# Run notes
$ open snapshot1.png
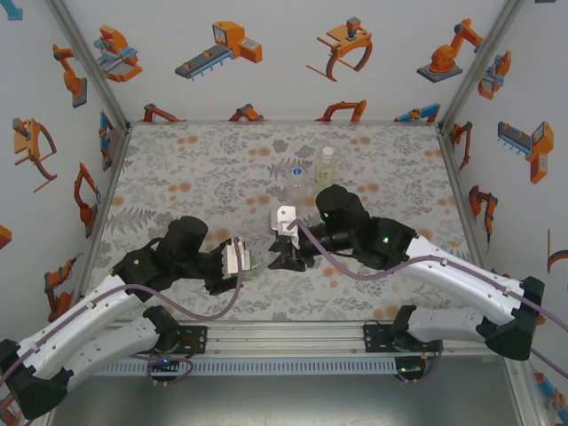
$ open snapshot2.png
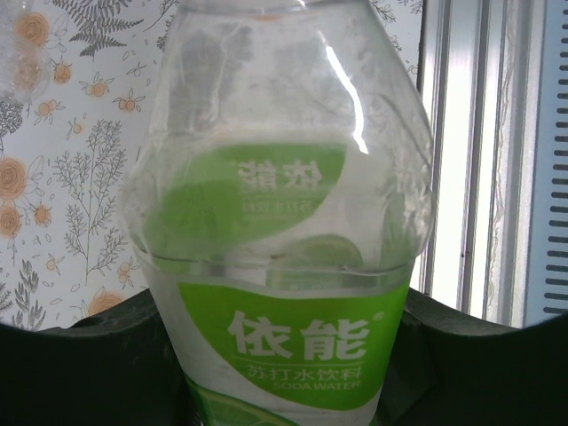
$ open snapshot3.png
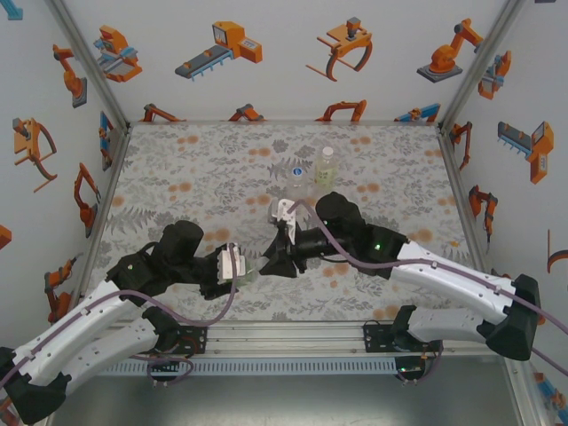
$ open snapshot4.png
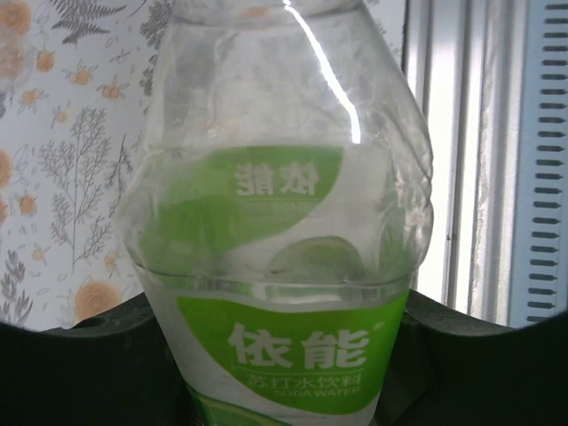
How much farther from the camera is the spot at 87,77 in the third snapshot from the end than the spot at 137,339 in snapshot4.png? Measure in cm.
26.4
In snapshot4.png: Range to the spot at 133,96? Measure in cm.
31.7
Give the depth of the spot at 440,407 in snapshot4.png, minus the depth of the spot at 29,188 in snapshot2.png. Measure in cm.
-27.4
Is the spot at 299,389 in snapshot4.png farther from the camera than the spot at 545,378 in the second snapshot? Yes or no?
yes
